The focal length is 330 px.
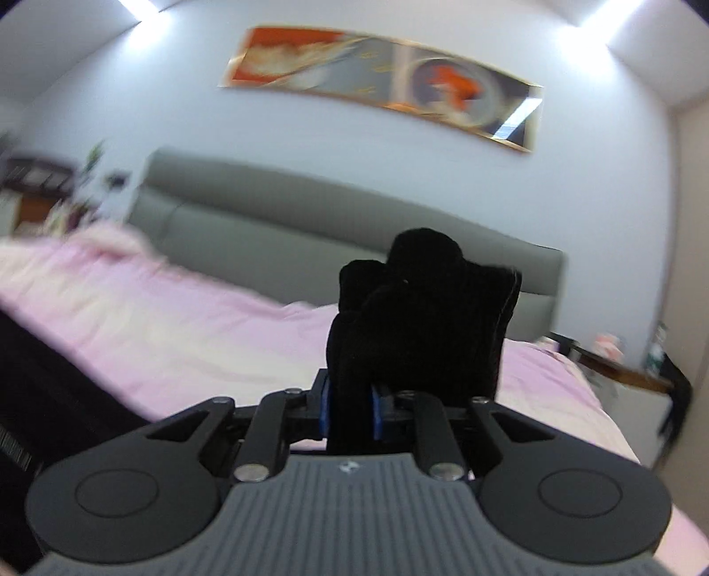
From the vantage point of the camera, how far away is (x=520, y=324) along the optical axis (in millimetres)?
1062

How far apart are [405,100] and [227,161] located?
2.701 feet

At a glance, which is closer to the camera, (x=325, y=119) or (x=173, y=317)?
(x=173, y=317)

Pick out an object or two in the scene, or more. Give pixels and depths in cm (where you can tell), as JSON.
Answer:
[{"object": "pink bed cover", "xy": [155, 337], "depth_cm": 44.7}, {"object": "grey headboard", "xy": [275, 213], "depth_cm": 119.2}, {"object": "black pants", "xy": [421, 319]}]

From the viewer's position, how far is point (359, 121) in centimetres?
129.2

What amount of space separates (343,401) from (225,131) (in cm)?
158.8

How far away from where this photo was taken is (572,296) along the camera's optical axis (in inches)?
47.91

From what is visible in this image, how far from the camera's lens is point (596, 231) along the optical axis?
1205 mm

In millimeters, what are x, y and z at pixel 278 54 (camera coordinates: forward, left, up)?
(1290, 347, 1199)

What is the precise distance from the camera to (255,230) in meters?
1.162

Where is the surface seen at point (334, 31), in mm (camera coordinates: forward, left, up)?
(1254, 71, 1316)

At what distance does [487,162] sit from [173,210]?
1.336 meters

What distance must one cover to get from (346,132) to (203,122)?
2.376ft

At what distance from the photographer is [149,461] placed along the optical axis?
0.053 metres

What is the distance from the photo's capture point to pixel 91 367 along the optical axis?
0.293 meters

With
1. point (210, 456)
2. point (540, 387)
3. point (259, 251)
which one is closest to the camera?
point (210, 456)

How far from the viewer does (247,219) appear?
119.1 centimetres

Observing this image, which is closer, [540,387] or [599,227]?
[540,387]
